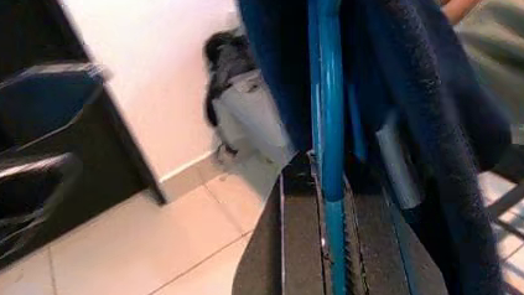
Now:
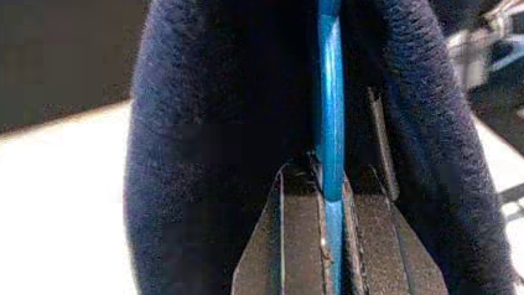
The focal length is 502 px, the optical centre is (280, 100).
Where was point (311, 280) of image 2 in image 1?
on the gripper
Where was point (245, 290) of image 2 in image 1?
on the gripper
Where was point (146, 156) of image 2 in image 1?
moved
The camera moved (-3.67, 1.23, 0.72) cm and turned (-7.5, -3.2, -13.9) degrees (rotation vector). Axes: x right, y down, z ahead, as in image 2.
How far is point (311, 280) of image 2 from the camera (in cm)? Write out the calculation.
Same point in image 1: it moves with the camera, so can't triangulate
Depth ≈ 6.9 cm
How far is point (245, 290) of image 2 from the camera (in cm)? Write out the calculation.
Same point in image 1: it moves with the camera, so can't triangulate
Depth ≈ 6.9 cm
